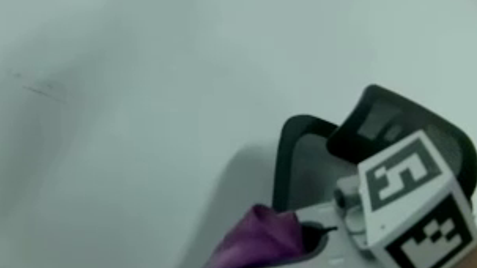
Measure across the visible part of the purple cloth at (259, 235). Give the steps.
Real span ≈ 7.9 cm
Opposite edges: (218, 246), (299, 226)
Apparent span = √((299 - 218)² + (246 - 226)²) = 83 px
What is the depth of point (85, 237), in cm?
54.7
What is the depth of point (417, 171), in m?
0.128
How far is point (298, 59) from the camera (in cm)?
60.3
